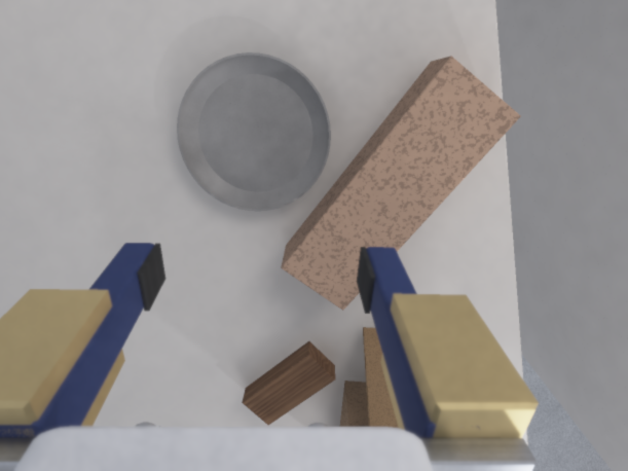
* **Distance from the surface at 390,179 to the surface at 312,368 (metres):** 0.217m
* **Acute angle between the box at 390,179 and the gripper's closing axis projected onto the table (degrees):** 55 deg
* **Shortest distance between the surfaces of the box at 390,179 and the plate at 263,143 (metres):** 0.016m
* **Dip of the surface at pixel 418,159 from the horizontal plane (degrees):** 0 deg
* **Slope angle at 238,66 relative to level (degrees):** 38 deg
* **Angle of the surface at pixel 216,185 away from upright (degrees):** 52 deg
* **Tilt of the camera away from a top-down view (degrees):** 21 deg
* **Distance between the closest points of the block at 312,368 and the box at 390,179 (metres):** 0.078m
